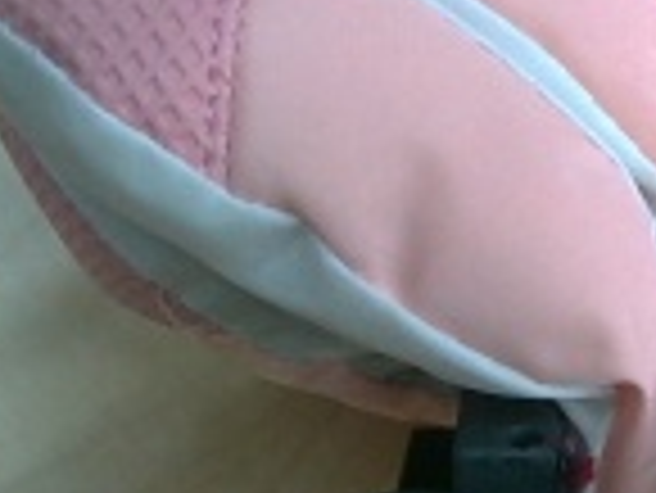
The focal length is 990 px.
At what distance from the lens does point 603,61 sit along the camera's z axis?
0.247 feet

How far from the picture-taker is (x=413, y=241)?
74 mm

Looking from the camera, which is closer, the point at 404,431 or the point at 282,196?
the point at 282,196

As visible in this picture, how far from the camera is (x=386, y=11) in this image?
0.074 meters

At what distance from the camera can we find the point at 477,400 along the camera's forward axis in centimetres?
7.9

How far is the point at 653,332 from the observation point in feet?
0.246

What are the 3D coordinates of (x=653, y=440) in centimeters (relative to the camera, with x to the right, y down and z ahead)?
(2.7, 1.6, 7.8)

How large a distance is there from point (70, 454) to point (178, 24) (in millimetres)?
88

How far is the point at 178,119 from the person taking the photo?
0.234ft

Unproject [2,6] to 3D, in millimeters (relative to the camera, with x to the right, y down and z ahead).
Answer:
(-21, -16, 73)

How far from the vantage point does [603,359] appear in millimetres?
74

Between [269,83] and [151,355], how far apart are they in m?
0.087

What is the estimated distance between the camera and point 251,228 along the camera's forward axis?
7.3cm

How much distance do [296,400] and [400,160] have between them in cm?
8.5

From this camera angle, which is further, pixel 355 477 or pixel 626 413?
pixel 355 477

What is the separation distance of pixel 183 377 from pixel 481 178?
0.088 m

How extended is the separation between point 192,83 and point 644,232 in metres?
0.035

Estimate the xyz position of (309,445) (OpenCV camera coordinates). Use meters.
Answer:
(-0.002, 0.030, 0.150)

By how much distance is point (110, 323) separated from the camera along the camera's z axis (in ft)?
0.502

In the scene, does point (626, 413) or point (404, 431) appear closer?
point (626, 413)
